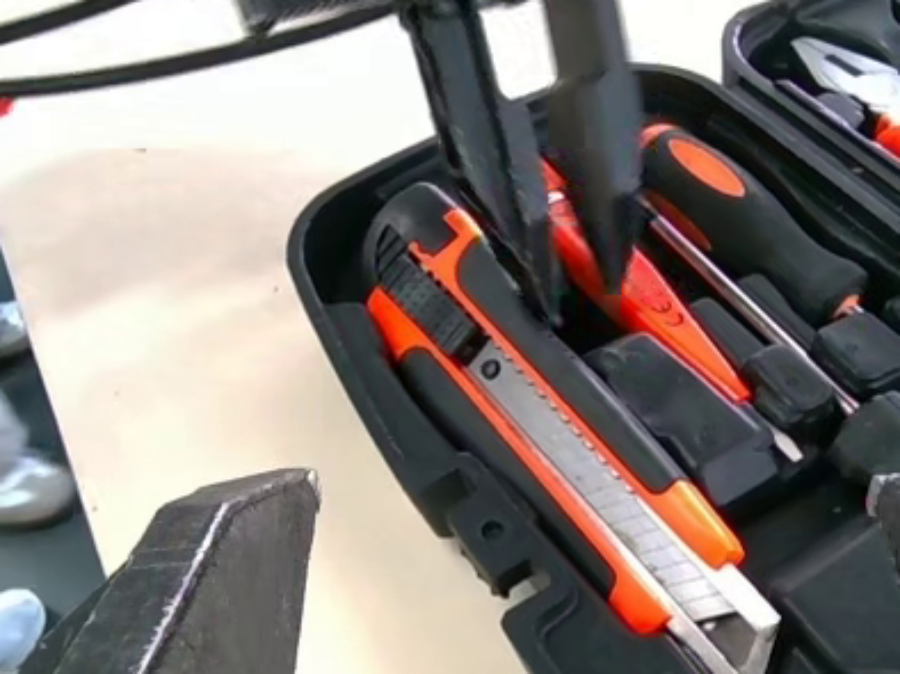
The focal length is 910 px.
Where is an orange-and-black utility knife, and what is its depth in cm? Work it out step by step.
Pixel: (505, 387)
Edges: (517, 487), (619, 403)
Apparent span = √((619 − 517)² + (487 − 403)²) = 132 px
Real span ≈ 2.8 cm
Distance from the camera = focal length × real span / apparent span = 910 × 2.8 / 132 = 19.3 cm
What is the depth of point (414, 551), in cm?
20.9
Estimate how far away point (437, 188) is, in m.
0.23
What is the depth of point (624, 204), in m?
0.21
